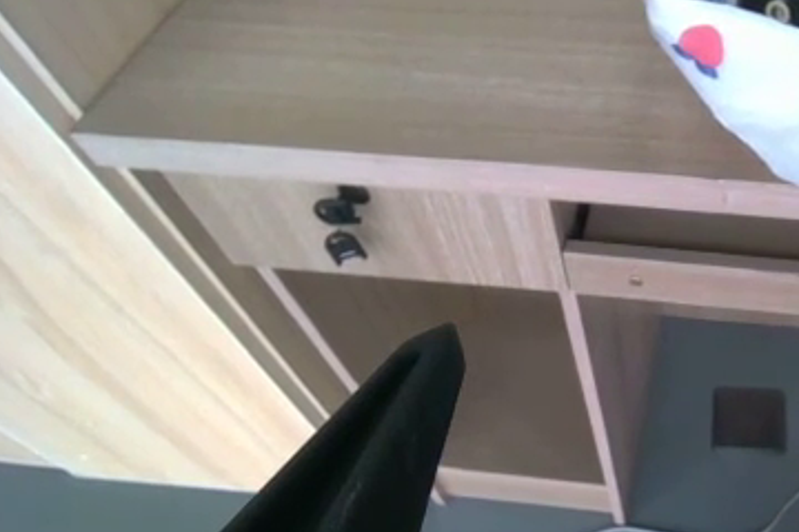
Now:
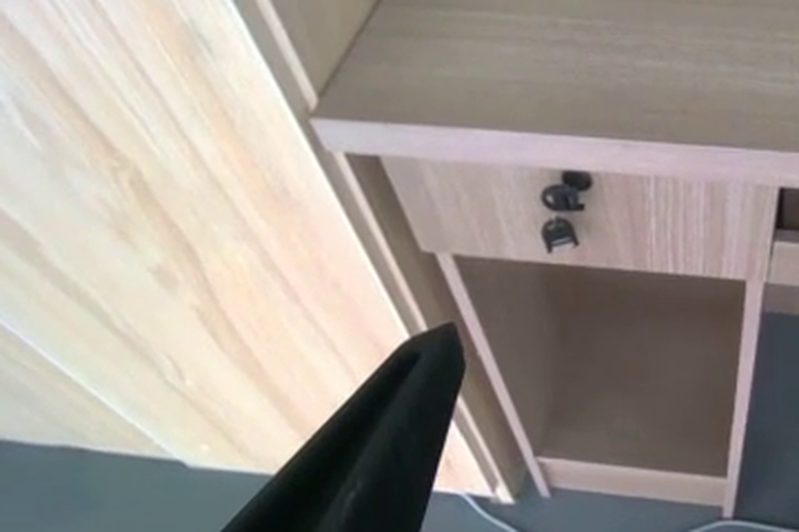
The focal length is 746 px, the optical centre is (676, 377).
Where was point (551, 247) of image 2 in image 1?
[340, 260]
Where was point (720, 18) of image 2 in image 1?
[506, 30]
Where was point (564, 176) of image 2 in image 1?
[340, 190]
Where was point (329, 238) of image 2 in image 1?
[132, 251]
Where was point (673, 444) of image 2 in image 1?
[557, 451]
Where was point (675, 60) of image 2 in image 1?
[449, 73]
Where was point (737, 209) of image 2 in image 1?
[516, 221]
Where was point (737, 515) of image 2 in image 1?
[629, 521]
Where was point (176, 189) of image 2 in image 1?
out of view
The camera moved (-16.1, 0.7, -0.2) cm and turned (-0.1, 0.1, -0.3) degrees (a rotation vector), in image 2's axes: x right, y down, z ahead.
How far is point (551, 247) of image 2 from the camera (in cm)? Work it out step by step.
In image 1: (340, 260)
Lens distortion: small
With the camera's turn undone = (340, 260) rotated by (0.1, -0.1, 0.3) degrees = (339, 257)
Disparity in x = 339 - 551 = -212 px
Pixels from centre = 339 - 676 = -337 px
Depth = (focal length * move right - pixels from centre * move ahead) / disparity = (746 * (-16.1) - (-337) * (-0.2)) / (-212) = (-12010.6 - 67.4) / (-212) = -12078 / (-212) = 57.0 cm
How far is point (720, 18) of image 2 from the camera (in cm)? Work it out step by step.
In image 1: (506, 30)
Lens distortion: small
With the camera's turn undone = (506, 30) rotated by (0.1, -0.1, 0.3) degrees = (506, 27)
Disparity in x = 506 - 720 = -214 px
Pixels from centre = 506 - 676 = -170 px
Depth = (focal length * move right - pixels from centre * move ahead) / disparity = (746 * (-16.1) - (-170) * (-0.2)) / (-214) = (-12010.6 - 34) / (-214) = -12044.6 / (-214) = 56.3 cm
